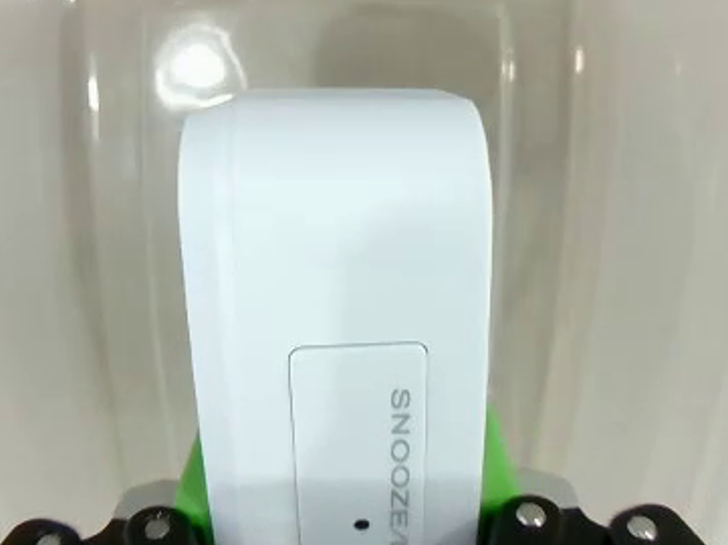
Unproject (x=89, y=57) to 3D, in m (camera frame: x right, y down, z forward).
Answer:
(-0.089, -0.069, 0.220)

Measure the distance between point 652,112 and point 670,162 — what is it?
0.060 feet

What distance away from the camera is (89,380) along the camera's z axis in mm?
262

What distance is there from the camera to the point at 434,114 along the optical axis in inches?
4.06

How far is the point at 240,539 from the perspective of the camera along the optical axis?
0.370ft

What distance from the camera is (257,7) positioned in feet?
0.70

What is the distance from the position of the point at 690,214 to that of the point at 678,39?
0.198ft

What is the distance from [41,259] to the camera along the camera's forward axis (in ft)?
0.80

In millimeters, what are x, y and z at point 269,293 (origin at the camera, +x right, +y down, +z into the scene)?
(-13, 3, 102)

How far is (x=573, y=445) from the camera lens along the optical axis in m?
0.27

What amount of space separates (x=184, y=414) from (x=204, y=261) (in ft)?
0.62

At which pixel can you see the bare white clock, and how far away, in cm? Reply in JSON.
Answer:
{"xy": [337, 356], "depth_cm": 10.5}

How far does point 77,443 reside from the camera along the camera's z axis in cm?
27.4

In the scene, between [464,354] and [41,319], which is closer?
[464,354]

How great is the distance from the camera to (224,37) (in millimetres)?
220

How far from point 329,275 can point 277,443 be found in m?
0.03

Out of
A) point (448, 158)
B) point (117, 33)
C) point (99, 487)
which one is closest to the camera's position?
point (448, 158)
